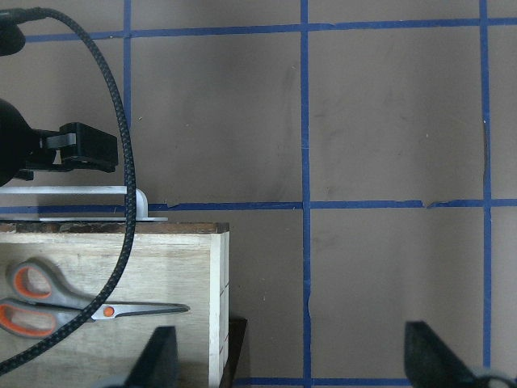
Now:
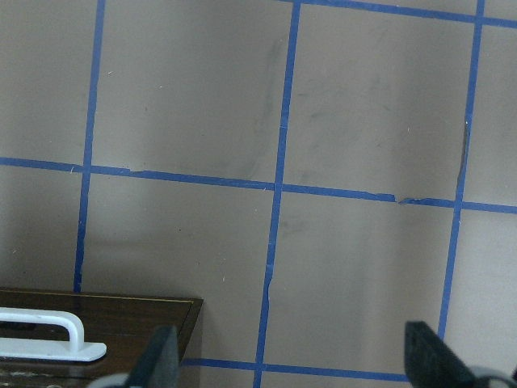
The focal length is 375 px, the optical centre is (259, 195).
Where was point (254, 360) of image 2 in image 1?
[301, 376]
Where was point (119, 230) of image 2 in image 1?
hidden
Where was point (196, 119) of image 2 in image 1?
[223, 150]
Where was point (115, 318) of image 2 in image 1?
hidden
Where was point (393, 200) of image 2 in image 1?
[421, 205]
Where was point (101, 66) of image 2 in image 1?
[132, 113]
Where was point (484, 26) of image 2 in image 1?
[489, 27]
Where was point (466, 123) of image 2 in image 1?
[484, 122]
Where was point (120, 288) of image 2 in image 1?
hidden
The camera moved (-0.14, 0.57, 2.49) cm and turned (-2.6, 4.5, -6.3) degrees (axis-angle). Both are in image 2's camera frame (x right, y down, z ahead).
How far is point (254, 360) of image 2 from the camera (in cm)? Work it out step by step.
In image 1: (301, 376)
Lens distortion: small
With the camera's turn undone = (301, 376) rotated by (2.6, -4.5, 6.3) degrees = (252, 357)
Parallax in y = 357 - 360 = -3 px, too small to triangulate
Depth ~ 49.5 cm
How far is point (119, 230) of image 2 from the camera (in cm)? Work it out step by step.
In image 1: hidden, so can't triangulate
Depth ~ 48.1 cm
